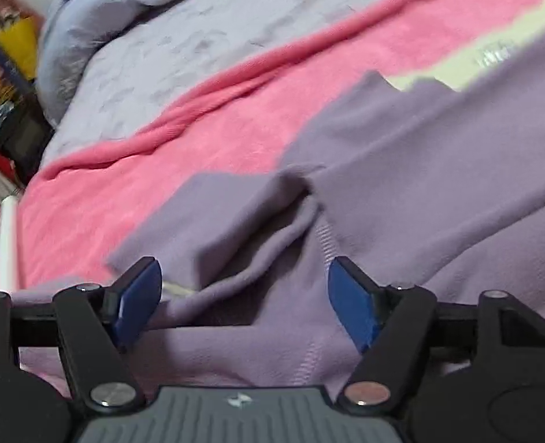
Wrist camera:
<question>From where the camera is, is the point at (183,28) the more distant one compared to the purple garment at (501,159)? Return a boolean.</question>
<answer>True</answer>
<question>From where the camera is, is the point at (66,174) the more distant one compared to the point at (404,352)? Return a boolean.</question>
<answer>True</answer>
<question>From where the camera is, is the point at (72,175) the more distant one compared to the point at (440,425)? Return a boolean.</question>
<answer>True</answer>
